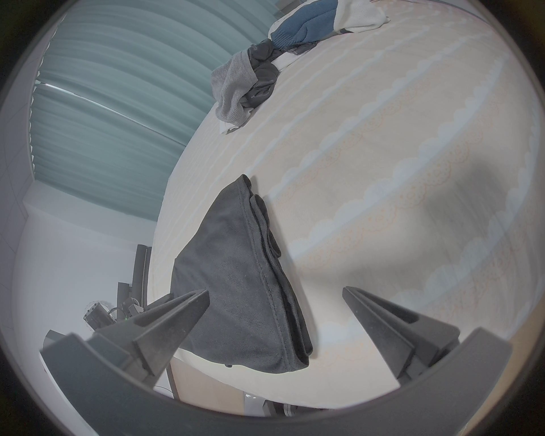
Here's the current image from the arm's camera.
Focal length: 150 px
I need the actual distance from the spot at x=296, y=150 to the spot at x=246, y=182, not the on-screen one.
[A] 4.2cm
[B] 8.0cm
[B] 8.0cm
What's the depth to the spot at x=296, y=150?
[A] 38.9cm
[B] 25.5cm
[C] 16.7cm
[C] 16.7cm
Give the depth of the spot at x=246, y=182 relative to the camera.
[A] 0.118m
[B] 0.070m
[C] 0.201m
[C] 0.201m
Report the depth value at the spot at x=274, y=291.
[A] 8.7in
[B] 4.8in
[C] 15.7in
[B] 4.8in
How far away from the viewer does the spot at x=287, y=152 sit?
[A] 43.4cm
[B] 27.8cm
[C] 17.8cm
[C] 17.8cm
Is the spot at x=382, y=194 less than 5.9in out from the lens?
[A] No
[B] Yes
[B] Yes
